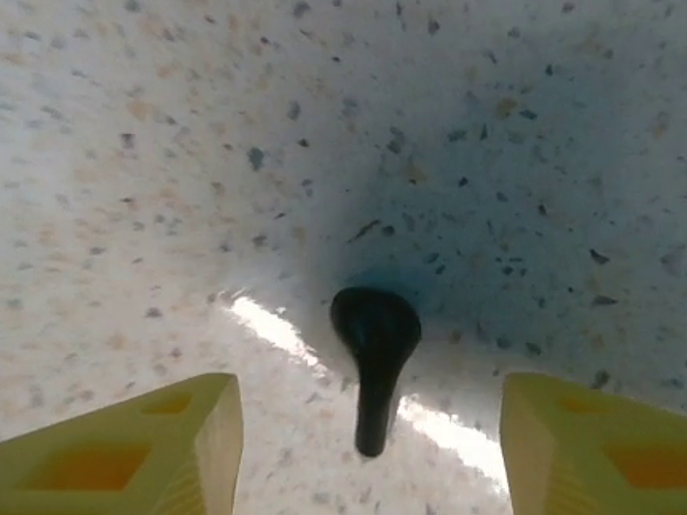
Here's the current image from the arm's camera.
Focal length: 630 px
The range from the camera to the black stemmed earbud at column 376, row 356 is 10.6 cm.
